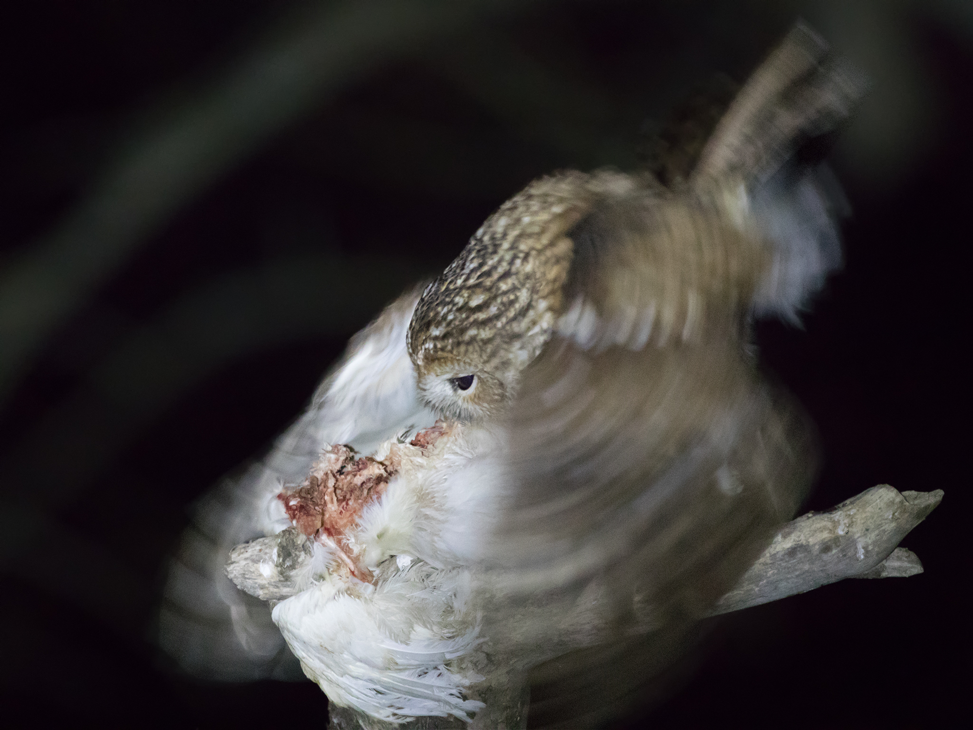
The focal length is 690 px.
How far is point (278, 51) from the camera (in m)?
0.23
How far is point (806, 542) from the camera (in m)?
0.27
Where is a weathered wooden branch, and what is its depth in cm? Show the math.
Location: (837, 548)
Endpoints: (712, 610), (942, 497)
Size in the image = √((942 − 712)² + (610 − 497)²) = 256 px
True size ≈ 10.0 cm
Distance from the camera = focal length × true size ÷ size in the image = 690 × 10.0 ÷ 256 = 27.0 cm
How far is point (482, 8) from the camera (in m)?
0.23
